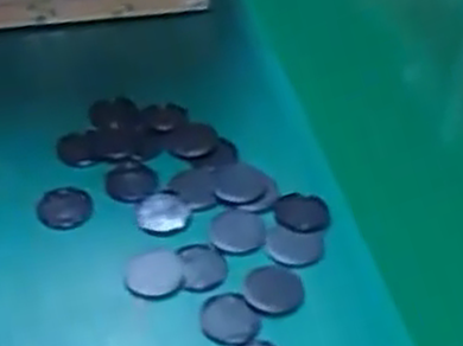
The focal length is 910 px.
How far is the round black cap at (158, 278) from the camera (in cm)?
77.4
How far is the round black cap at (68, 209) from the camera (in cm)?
83.9
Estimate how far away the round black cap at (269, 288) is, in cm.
76.6
